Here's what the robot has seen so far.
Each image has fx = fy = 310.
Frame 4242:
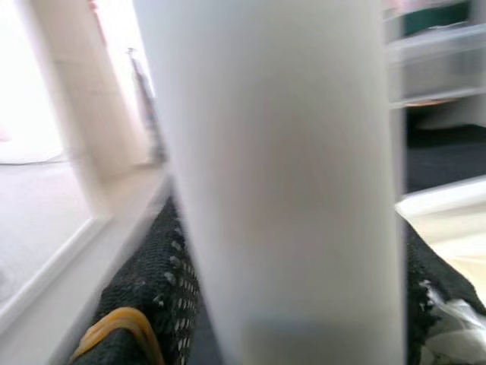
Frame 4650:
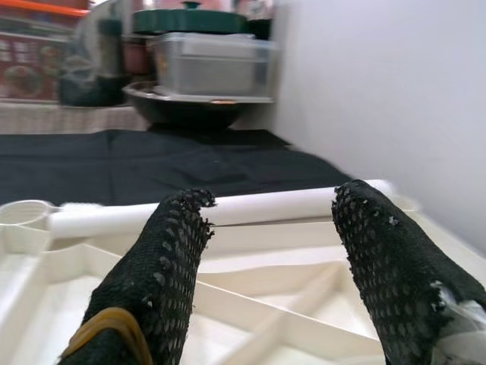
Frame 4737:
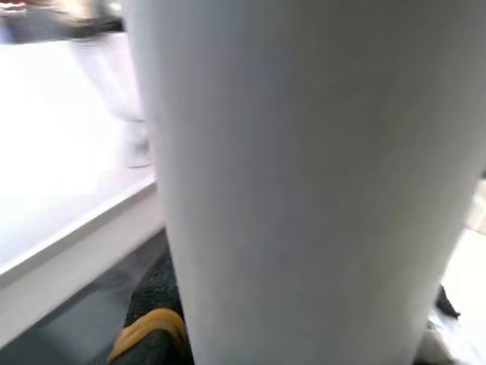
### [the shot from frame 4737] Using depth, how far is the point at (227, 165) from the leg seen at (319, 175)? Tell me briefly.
About 0.013 metres.

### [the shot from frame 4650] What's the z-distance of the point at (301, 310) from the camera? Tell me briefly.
Looks like 0.244 metres.

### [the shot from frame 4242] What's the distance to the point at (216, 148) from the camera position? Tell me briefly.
Approximately 0.061 metres.

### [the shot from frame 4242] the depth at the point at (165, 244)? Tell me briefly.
Looks like 0.066 metres.

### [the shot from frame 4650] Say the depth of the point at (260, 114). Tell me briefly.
About 0.803 metres from the camera.

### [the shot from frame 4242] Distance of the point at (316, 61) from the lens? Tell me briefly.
Roughly 0.053 metres.

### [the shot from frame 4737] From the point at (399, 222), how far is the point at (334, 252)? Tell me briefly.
approx 0.011 metres

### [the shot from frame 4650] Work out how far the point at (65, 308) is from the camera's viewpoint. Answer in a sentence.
It's roughly 0.218 metres from the lens.

